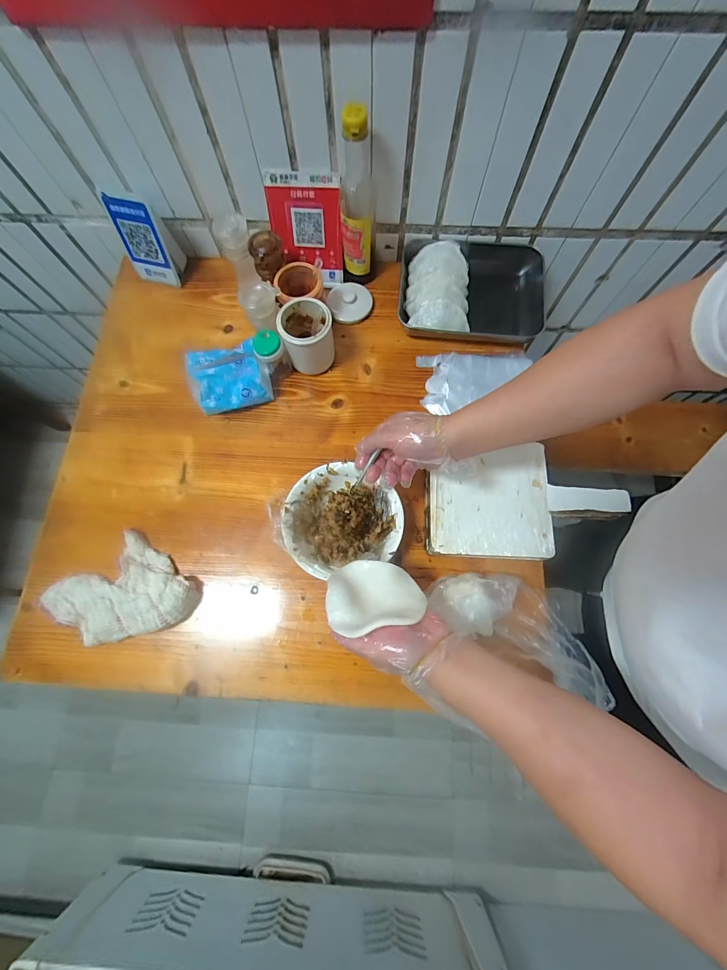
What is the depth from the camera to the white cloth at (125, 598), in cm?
52.7
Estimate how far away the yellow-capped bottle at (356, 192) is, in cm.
58.3
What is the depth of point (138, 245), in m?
0.611
